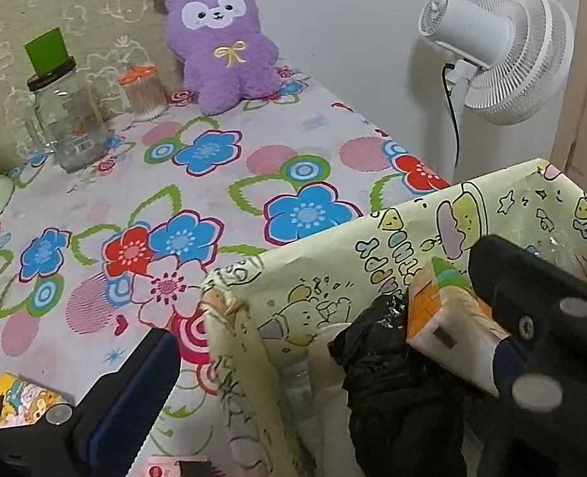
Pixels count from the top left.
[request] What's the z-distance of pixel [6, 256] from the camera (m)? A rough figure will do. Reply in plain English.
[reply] Roughly 0.37 m from the viewpoint.
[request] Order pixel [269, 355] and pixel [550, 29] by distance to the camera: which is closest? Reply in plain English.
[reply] It looks like pixel [269, 355] is nearer.
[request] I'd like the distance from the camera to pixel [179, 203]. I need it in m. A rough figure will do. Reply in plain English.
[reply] Its depth is about 0.37 m.
